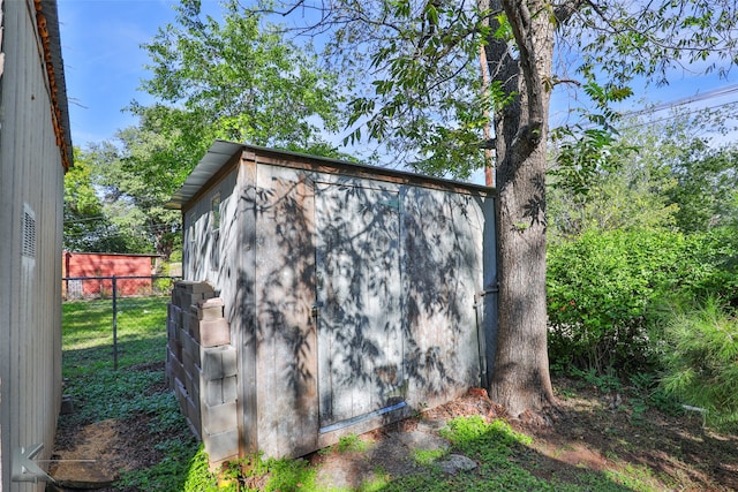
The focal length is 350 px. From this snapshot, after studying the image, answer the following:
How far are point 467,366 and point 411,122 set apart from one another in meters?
3.00

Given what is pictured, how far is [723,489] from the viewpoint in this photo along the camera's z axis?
2.50 m

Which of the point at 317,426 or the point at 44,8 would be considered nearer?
the point at 44,8

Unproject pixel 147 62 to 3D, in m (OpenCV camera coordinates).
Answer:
(-6.07, -5.02, 9.55)

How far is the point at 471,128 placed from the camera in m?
3.71

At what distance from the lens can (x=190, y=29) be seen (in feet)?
31.1

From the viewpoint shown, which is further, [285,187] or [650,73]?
[650,73]

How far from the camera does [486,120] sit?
371 cm

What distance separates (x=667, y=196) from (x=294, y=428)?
16.3 meters

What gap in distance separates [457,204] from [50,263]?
3.87m

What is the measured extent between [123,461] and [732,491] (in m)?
4.60

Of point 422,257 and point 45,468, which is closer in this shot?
point 45,468

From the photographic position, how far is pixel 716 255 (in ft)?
11.7

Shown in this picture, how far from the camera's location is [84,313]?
10828 millimetres

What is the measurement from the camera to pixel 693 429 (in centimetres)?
327

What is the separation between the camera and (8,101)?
1.30m

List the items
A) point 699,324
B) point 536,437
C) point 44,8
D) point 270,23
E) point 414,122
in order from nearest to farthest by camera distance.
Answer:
point 44,8, point 699,324, point 536,437, point 414,122, point 270,23

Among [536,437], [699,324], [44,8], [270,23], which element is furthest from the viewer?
[270,23]

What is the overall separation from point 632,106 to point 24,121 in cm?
1708

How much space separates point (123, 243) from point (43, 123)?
27249mm

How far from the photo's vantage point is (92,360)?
5.90 metres

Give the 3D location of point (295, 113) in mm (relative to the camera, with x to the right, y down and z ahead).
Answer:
(-2170, -3930, 10352)

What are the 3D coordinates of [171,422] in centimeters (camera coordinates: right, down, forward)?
(-194, 173, 342)
